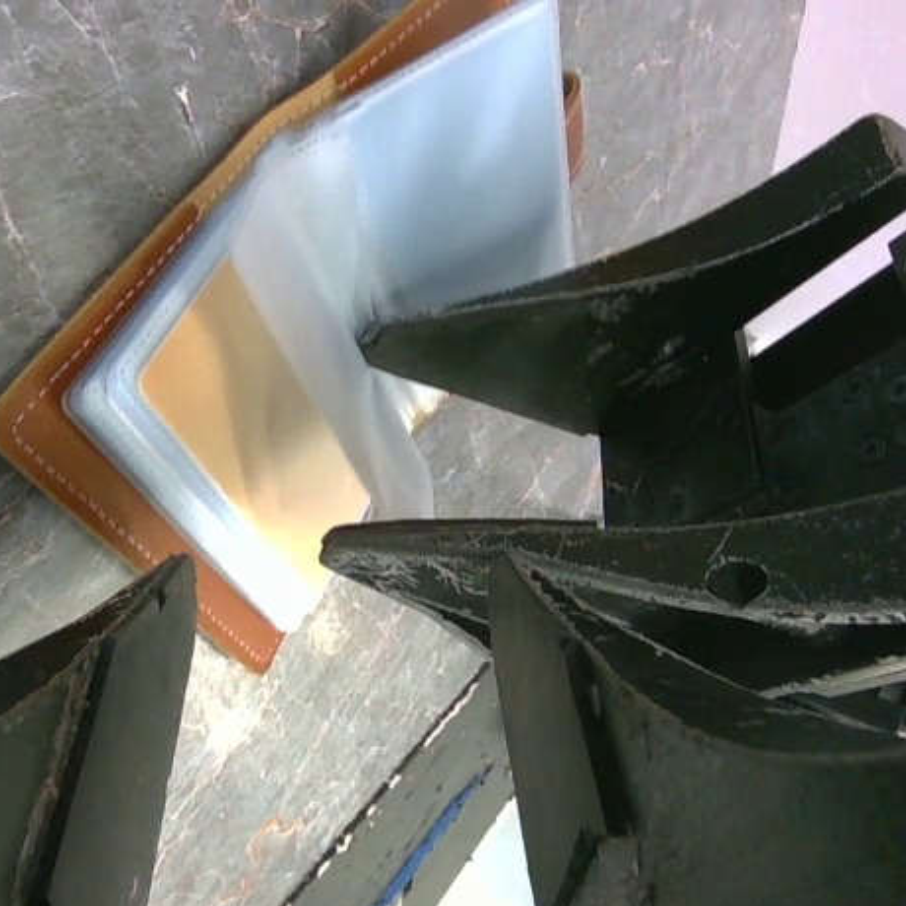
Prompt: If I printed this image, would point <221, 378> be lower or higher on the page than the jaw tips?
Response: higher

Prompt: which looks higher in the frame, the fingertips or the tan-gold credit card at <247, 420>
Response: the tan-gold credit card at <247, 420>

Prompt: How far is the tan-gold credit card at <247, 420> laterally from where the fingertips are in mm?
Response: left 20

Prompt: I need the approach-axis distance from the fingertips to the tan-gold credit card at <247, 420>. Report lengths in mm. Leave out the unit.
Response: 35

